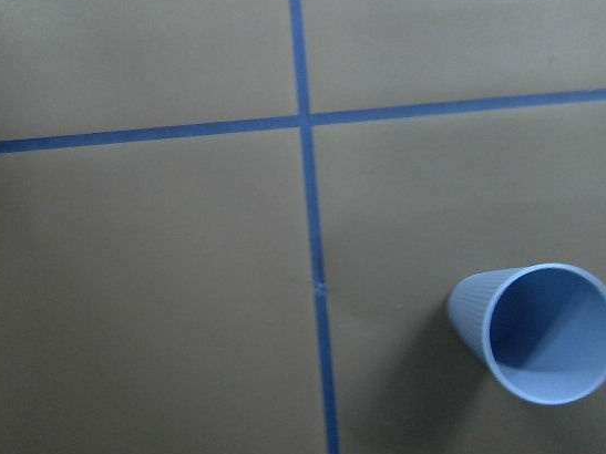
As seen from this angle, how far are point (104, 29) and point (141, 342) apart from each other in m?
0.261

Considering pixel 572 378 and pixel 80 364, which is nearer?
pixel 572 378

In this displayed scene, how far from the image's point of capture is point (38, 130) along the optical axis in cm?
41.5

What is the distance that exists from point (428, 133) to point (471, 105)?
0.146 ft

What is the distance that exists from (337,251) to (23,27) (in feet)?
1.054

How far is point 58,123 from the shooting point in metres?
0.416

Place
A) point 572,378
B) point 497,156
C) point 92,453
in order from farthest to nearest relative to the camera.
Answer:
point 497,156, point 92,453, point 572,378

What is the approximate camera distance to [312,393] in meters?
0.416

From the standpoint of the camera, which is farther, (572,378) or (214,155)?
(214,155)

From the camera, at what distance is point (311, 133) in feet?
1.407

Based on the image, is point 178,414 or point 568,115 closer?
point 178,414

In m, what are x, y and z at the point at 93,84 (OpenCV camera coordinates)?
(-0.173, -0.118, 0.420)

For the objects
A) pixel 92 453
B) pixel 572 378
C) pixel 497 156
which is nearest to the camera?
pixel 572 378

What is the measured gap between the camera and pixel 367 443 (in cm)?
41.6

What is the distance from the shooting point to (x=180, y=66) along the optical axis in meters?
0.426

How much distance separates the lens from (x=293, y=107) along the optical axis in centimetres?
42.9

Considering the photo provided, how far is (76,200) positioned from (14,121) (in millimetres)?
84

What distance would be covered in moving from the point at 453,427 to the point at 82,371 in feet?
0.984

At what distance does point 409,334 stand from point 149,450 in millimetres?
226

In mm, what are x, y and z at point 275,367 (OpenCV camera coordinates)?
(-22, 112, 415)

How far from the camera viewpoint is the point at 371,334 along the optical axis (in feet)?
1.384

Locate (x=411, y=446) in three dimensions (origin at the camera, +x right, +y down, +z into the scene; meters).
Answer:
(0.087, 0.176, 0.418)

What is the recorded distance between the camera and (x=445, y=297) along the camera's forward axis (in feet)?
1.403
